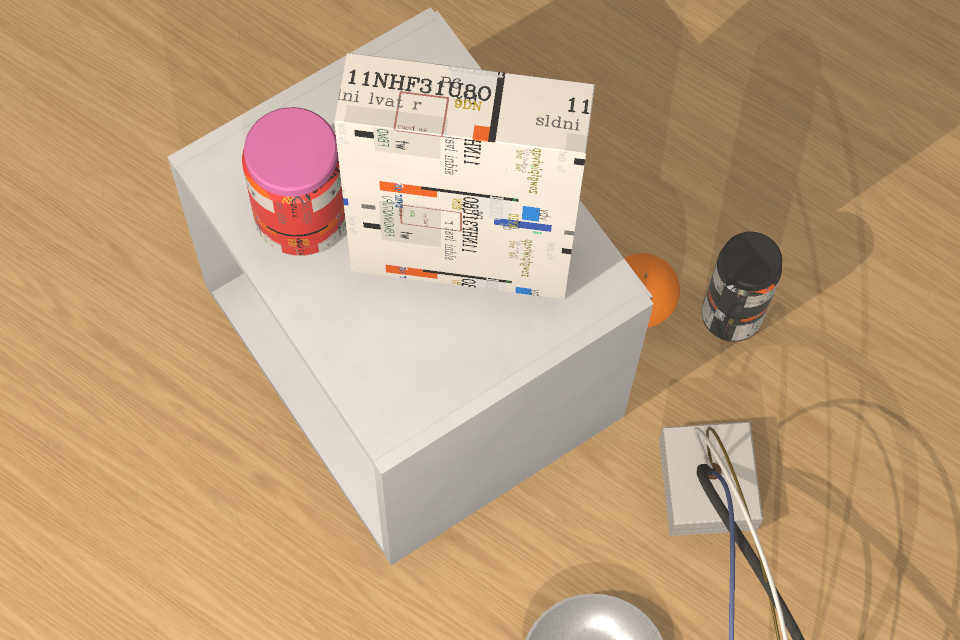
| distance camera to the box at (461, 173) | 1.51 m |
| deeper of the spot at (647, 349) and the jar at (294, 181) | the spot at (647, 349) |
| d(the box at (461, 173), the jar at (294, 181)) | 0.17 m |
